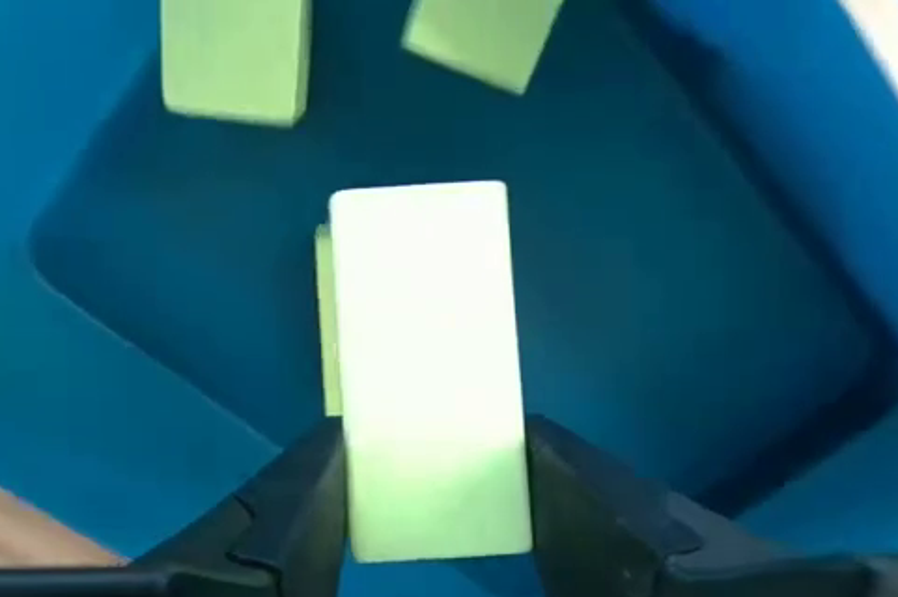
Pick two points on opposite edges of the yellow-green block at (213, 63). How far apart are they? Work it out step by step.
Real size ≈ 3.1 cm
Edges: (163, 63), (307, 63)
Apparent size = 307 - 163 = 144 px
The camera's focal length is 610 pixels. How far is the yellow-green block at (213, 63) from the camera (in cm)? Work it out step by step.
Depth = focal length * real size / apparent size = 610 * 3.1 / 144 = 13.1 cm
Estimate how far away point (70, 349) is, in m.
0.178
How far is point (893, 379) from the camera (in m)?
0.199
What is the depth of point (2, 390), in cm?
15.3
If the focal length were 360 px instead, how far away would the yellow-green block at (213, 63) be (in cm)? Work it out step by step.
Depth = focal length * real size / apparent size = 360 * 3.1 / 144 = 7.8 cm
